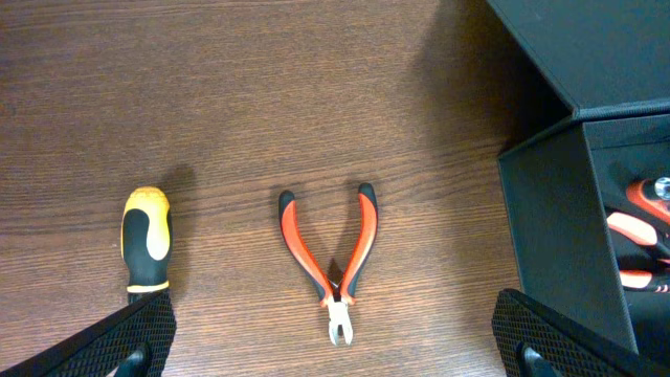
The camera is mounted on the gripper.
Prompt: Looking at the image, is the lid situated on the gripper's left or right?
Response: right

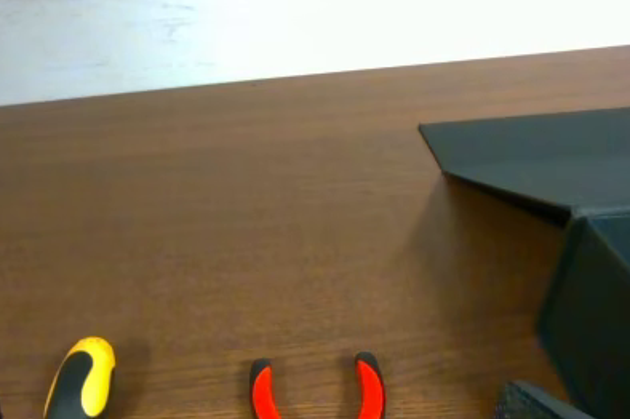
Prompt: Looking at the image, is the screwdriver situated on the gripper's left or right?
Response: left

